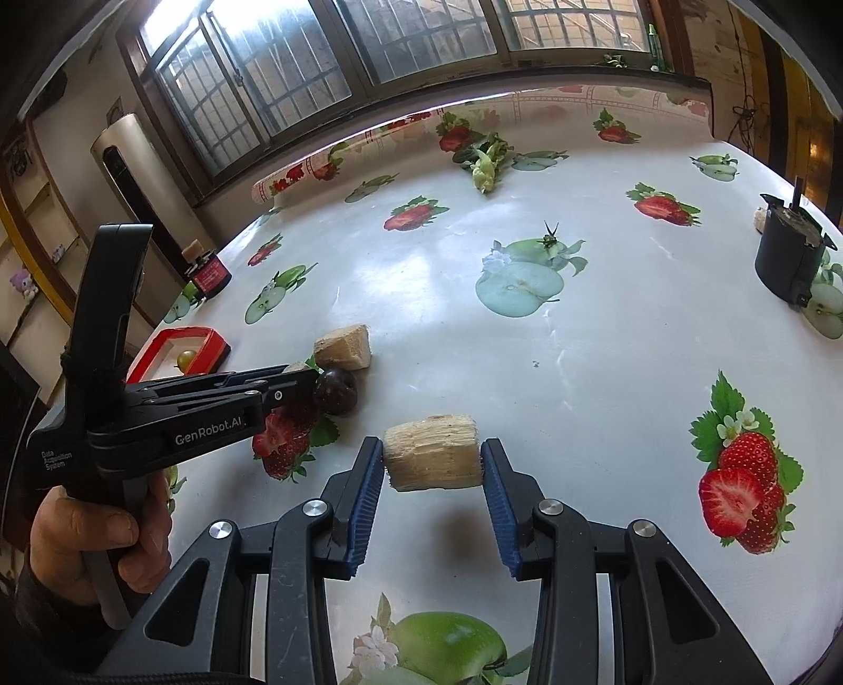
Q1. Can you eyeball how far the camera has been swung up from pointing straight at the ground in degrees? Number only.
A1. 46

